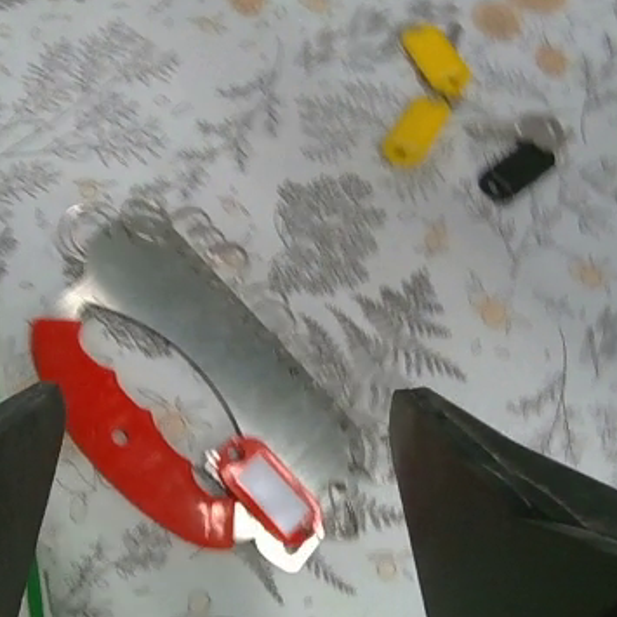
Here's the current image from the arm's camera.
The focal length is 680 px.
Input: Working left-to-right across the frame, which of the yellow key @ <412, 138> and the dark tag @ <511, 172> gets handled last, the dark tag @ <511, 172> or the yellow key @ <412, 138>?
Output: The dark tag
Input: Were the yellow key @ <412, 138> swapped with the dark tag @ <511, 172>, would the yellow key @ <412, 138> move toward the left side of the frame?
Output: No
